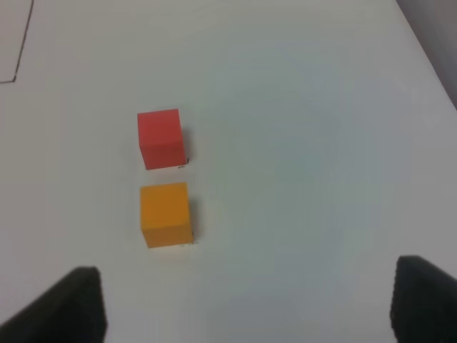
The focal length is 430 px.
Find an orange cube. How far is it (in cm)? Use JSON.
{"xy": [166, 214], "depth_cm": 35.4}
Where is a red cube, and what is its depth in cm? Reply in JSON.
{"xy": [159, 128], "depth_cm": 40.3}
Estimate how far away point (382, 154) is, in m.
0.43
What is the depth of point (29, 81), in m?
0.50
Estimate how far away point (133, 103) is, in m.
0.48
